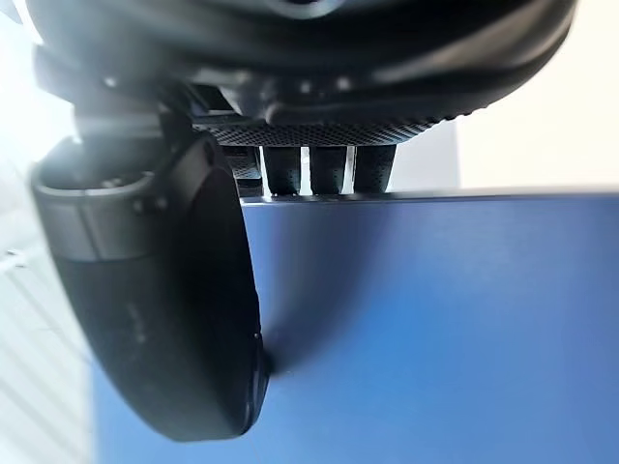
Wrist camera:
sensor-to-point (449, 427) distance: 114 mm
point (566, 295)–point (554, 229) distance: 23 mm
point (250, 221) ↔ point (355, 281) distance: 44 mm
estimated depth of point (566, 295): 100 mm
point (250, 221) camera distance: 108 mm
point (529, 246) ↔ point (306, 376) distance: 94 mm
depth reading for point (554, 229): 99 mm
